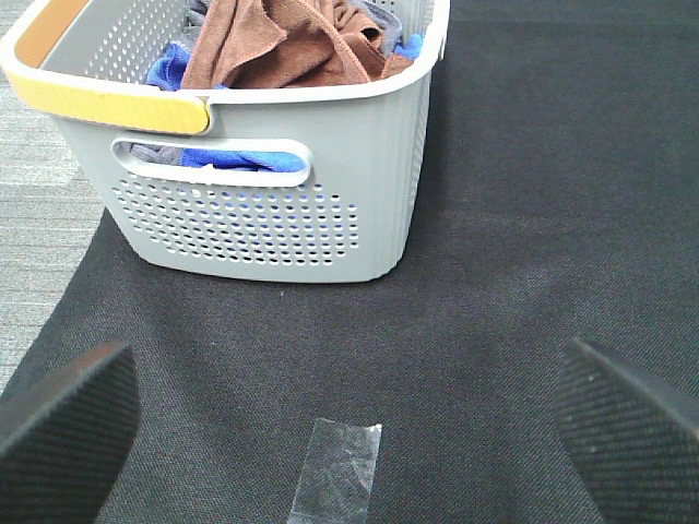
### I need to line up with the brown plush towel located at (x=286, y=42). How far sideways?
Left 4.5 cm.

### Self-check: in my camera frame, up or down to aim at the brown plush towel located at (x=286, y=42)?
Up.

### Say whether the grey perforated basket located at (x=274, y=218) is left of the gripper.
Yes.

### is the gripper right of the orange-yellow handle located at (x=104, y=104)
Yes.

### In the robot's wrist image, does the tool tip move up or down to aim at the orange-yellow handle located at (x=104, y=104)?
Up.

